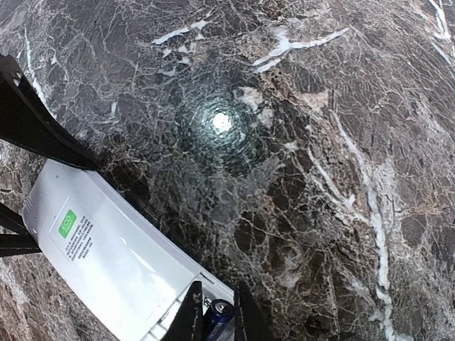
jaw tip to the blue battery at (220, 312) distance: 2 cm
